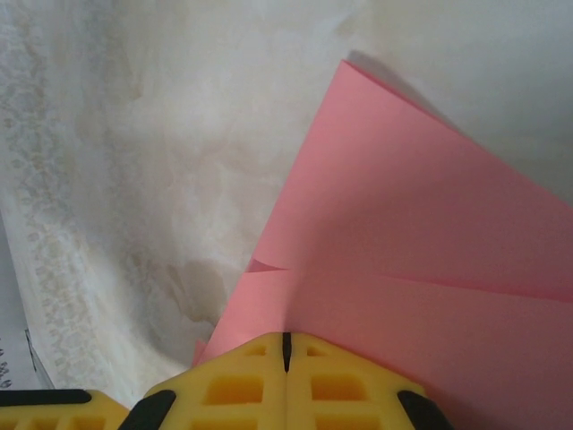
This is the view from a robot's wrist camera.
(1) How far back from the lens is the surface at <507, 65>?
Solution: 49 millimeters.
(2) How far is the surface at <319, 40> from the surface at <507, 65>?
Solution: 35 millimeters.
(3) How far off is the surface at <465, 382> from whoever took this picture?
Solution: 62 millimeters.
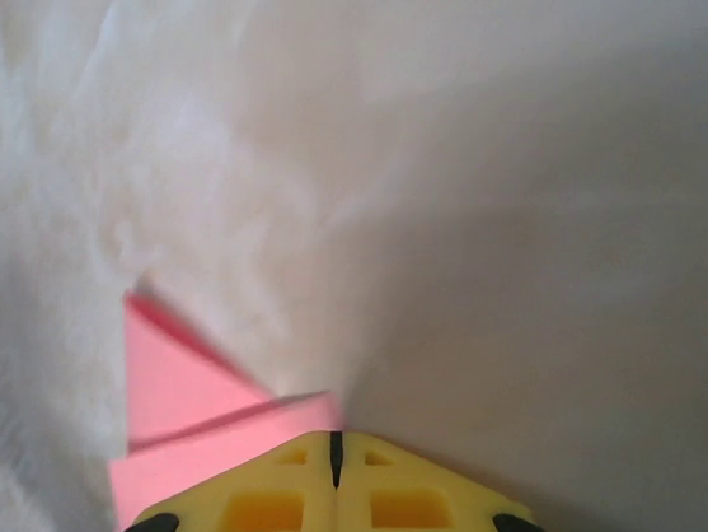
(4) How far back from the lens is the surface at <524, 329>?
Solution: 68 millimeters.
(5) How far is the surface at <184, 475> from the surface at <425, 136>?
Solution: 122 millimeters.
(6) How far off is the surface at <248, 153> from whoever took this picture?
Solution: 96 millimeters.
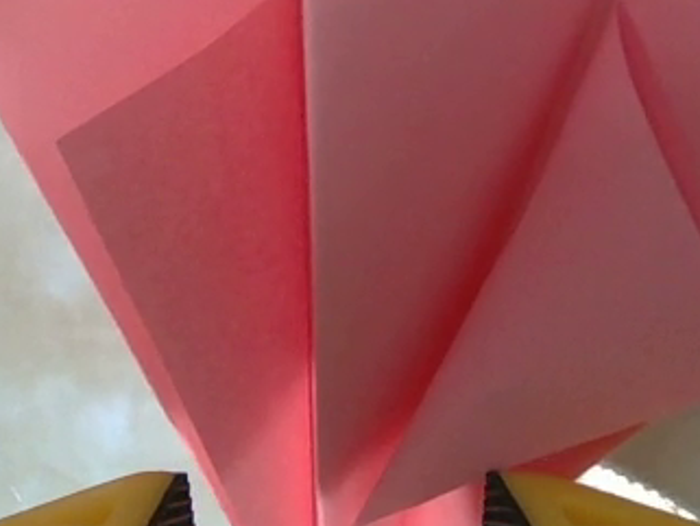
(7) How far back from the lens is the surface at <541, 289>?
Solution: 85 millimeters.
(8) How far is the surface at <397, 459> from the surface at <411, 101>?
Solution: 39 millimeters.
(9) How far off is the surface at <415, 326> from whoever took this picture?
Solution: 90 millimeters.
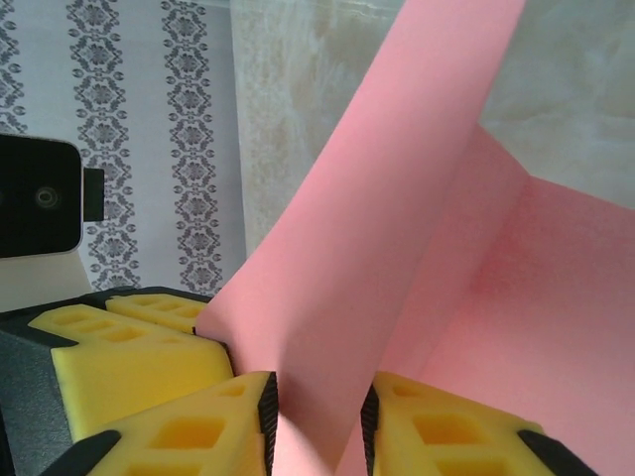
(10) How far back from the lens is the surface at <491, 304>?
Solution: 149 millimeters.
(11) How far is the surface at <33, 57> from the surface at <344, 222>?
Solution: 695 millimeters.
(12) How far off is the surface at <207, 441> from whoever took this picture?
Solution: 71 millimeters.
